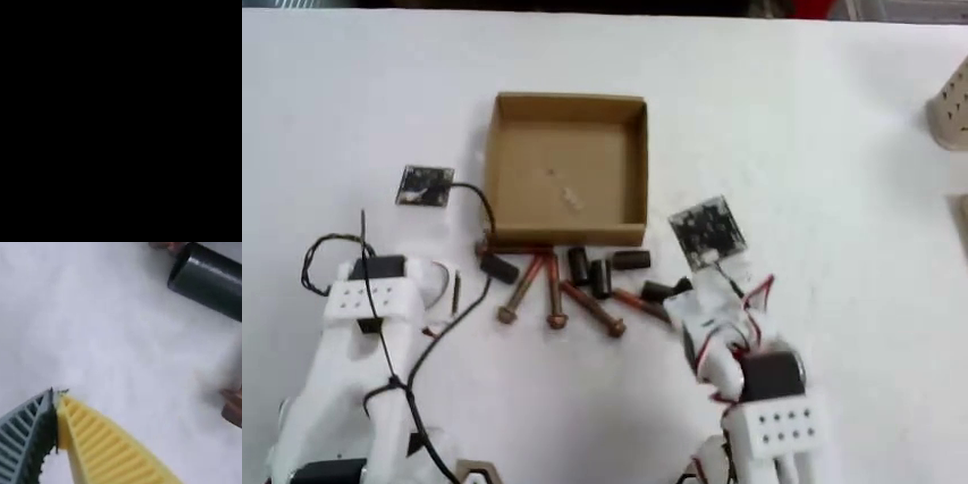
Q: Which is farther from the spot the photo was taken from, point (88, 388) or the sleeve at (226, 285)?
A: Point (88, 388)
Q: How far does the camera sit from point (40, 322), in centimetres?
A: ~13.9 cm
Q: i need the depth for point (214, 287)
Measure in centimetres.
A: ~12.5 cm
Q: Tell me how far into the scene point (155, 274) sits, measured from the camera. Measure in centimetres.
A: ~13.8 cm
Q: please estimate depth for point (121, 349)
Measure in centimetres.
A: ~14.4 cm
